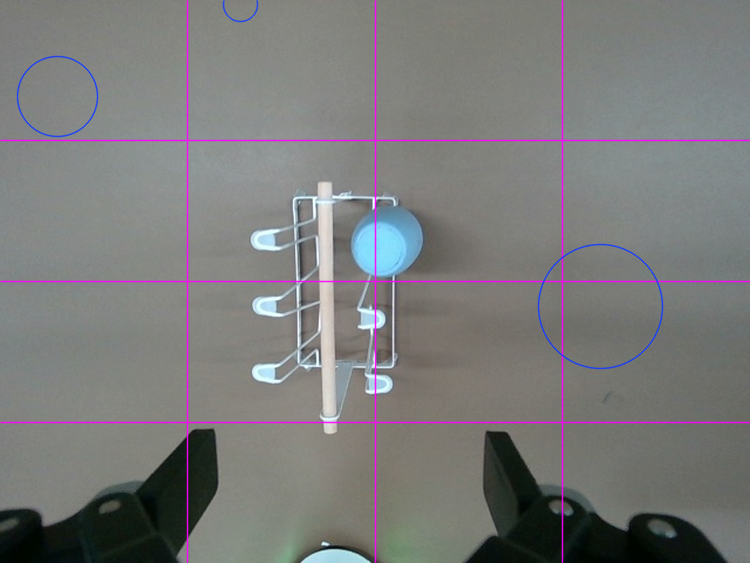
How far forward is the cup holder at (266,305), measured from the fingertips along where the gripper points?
30.0 centimeters
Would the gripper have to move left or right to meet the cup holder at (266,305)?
Left
